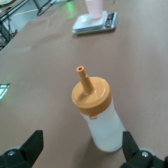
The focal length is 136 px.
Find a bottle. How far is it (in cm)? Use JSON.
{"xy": [100, 117], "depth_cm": 18.1}
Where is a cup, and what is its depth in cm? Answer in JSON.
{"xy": [94, 7], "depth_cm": 56.9}
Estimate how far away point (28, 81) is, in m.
0.498
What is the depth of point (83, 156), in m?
0.279
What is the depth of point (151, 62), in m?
0.401
